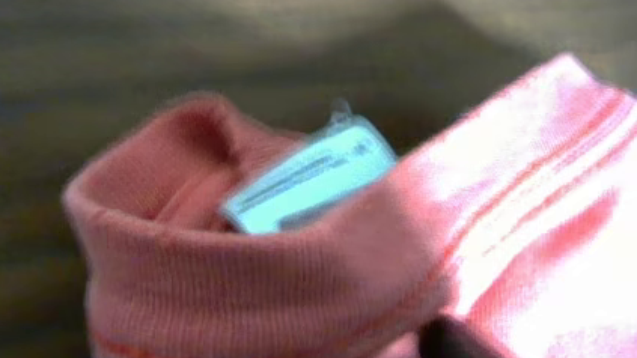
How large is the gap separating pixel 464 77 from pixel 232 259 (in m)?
0.111

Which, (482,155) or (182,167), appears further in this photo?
(482,155)

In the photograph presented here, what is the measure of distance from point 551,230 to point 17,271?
123mm

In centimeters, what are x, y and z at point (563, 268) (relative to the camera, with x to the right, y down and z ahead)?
(6.4, 2.3, 13.1)

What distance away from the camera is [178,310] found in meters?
0.071

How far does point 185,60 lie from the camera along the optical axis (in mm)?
104

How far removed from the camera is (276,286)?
0.075 meters

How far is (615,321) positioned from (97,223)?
148mm

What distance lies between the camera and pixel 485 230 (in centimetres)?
11.1

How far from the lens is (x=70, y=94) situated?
91mm

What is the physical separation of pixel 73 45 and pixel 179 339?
0.060 m

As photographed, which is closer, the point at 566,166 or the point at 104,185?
the point at 104,185

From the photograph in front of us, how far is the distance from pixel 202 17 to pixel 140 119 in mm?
27

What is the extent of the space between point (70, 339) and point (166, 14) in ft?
0.222

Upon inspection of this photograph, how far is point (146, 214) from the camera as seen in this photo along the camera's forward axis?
85mm

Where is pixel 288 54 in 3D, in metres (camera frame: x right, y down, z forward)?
(-0.007, -0.030, 0.119)

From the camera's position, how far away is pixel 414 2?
0.470 feet

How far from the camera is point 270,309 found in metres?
0.074

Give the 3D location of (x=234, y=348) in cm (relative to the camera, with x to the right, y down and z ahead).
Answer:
(-1.2, 2.5, 7.2)

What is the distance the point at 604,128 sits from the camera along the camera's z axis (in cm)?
14.7

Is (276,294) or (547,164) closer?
(276,294)
